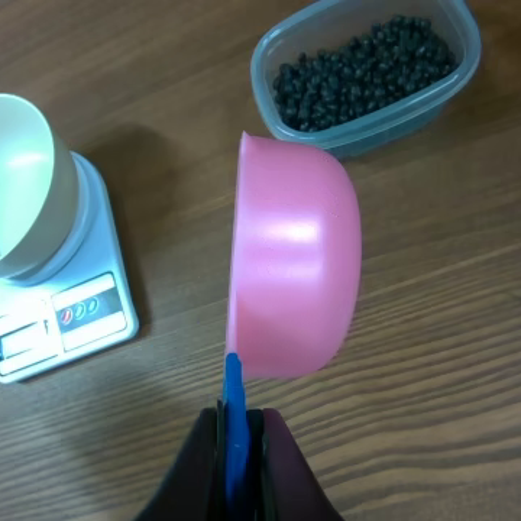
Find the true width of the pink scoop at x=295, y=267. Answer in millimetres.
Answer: Around 30 millimetres across.
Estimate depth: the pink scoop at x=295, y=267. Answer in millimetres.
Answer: The depth is 106 millimetres.
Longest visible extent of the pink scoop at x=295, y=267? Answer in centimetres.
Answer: I'd say 5.8 centimetres.
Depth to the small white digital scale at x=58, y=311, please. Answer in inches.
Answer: Depth: 16.9 inches.
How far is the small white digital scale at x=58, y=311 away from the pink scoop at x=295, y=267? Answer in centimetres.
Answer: Close to 37.3 centimetres.
